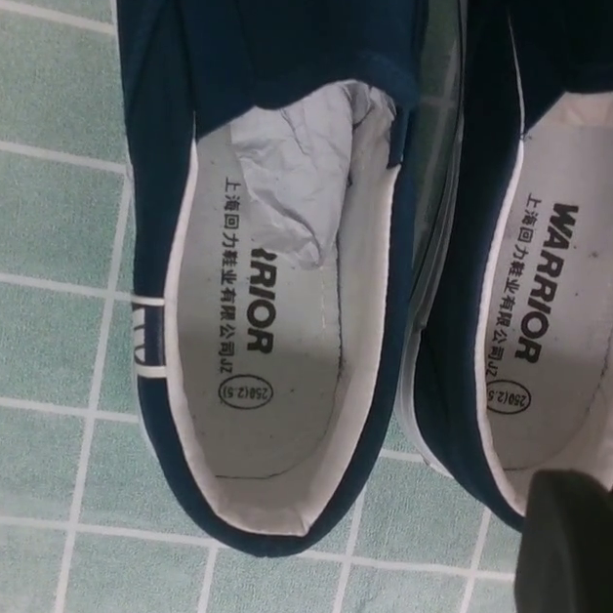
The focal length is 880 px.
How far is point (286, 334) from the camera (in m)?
0.27
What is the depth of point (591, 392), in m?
0.27
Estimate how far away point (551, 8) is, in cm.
22.9
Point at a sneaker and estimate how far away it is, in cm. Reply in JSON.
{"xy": [267, 63], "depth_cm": 20.4}
